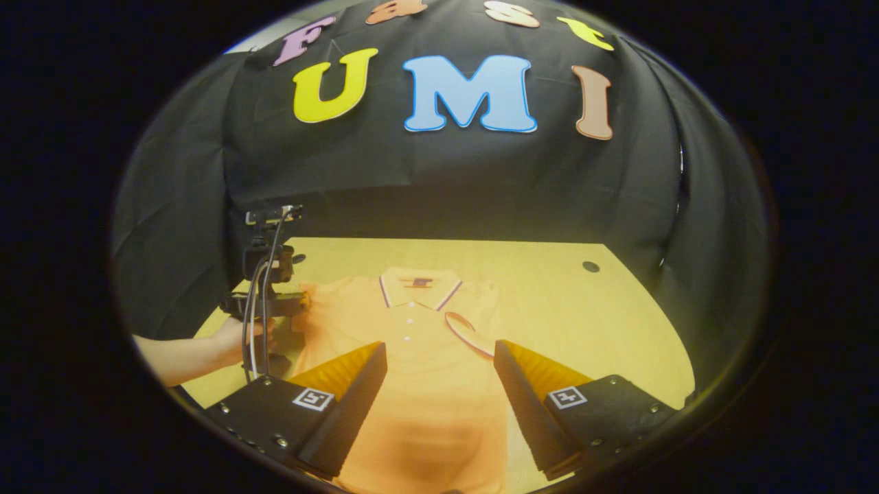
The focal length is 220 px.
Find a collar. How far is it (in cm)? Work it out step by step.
Pixel: (447, 282)
Edge pixels: (380, 286), (455, 291)
Size in the image = √((455 - 380)² + (291 - 286)²) = 75 px
Physical size ≈ 14.9 cm
Distance from the camera = focal length · physical size / size in the image = 220 · 14.9 / 75 = 43.7 cm
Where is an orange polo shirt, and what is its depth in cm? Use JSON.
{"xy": [456, 392], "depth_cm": 23.3}
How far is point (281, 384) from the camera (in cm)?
6.2
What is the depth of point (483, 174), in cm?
53.4
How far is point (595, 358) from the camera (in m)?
0.250
